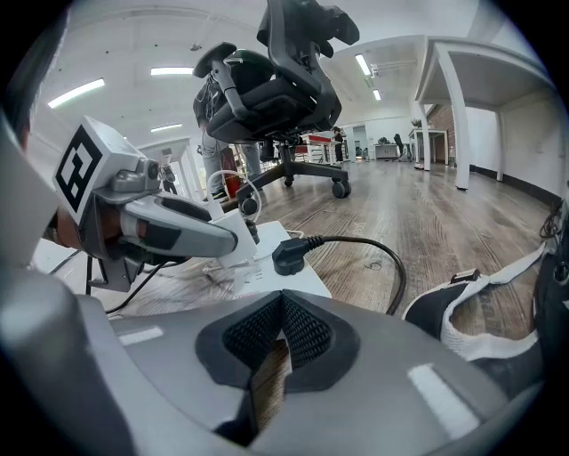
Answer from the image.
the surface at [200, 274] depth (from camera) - 21.1 centimetres
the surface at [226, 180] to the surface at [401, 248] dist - 117.6 centimetres
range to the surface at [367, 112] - 394.3 centimetres
